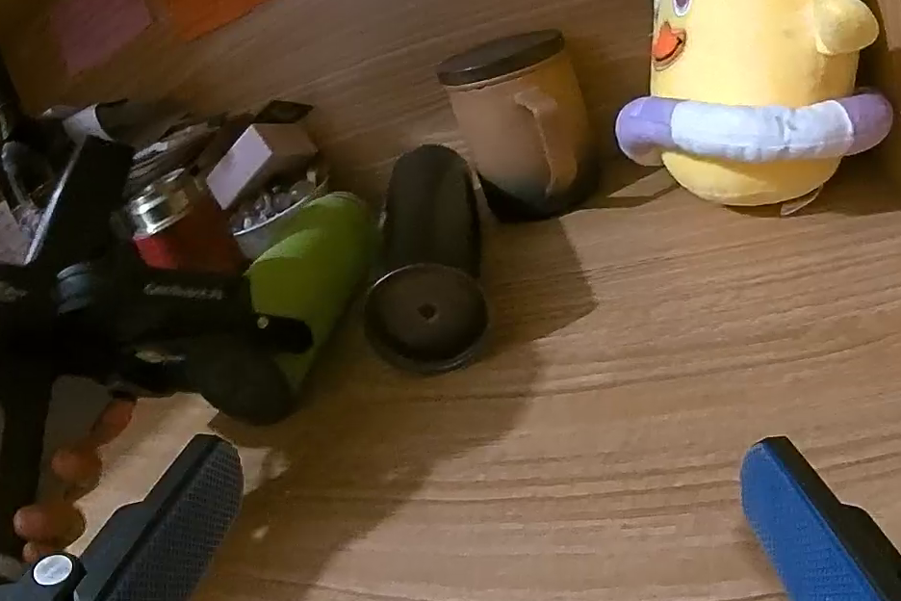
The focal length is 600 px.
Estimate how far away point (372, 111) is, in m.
0.487
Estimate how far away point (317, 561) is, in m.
0.217
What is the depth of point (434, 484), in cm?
23.6
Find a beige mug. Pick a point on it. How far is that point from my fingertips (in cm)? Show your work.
Where the fingertips would meet: at (492, 442), depth ≈ 12.9 cm
Beige mug: at (522, 121), depth ≈ 36.6 cm
Ahead = object depth − fingertip depth = 36.6 − 12.9 = 23.7 cm
Right of the fingertips ≈ 2.1 cm
Down from the fingertips ≈ -13.5 cm
Straight-line distance = √(ahead² + right² + down²) = √(23.7² + 2.1² + (-13.5)²) = 27.4 cm
